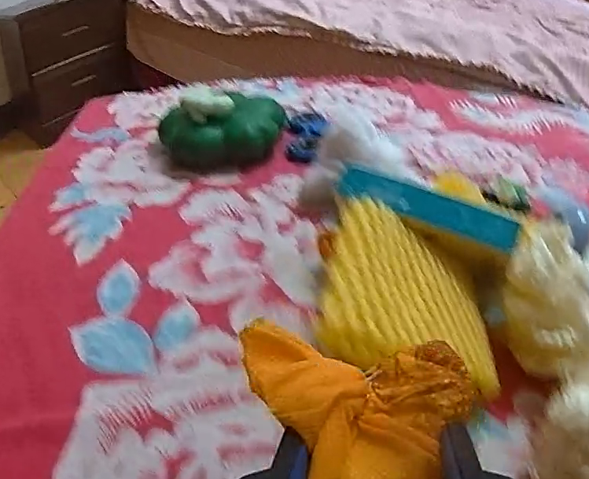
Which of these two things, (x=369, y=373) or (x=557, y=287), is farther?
(x=557, y=287)

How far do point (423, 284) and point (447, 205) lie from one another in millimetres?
43

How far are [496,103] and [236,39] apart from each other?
37.39 inches

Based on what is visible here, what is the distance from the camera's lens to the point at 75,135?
0.387m

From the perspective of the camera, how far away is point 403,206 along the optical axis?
0.217 m

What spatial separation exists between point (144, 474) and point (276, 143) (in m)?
0.252

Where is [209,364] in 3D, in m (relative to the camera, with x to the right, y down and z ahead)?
(-0.038, 0.053, 0.203)

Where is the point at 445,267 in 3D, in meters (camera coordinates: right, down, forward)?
(0.067, 0.012, 0.207)

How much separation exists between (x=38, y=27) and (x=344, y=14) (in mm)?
1029

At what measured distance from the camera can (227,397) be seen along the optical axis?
0.624ft

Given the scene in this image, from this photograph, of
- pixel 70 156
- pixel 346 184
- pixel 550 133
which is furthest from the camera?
pixel 550 133

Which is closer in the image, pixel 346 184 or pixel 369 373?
pixel 369 373

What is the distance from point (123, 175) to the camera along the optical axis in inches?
12.93

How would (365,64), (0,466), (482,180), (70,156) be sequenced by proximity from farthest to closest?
(365,64), (70,156), (482,180), (0,466)

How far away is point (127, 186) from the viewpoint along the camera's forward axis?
318 mm

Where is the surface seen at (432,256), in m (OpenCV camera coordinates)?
(0.061, 0.007, 0.209)

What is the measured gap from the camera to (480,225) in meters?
0.203

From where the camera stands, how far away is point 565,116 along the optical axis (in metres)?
0.449

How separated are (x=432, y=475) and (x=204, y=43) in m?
1.416

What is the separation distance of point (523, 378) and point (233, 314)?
0.452 ft

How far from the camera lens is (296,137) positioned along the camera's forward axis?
1.206 ft

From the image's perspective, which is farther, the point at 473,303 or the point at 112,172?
the point at 112,172

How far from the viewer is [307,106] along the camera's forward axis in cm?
41.5
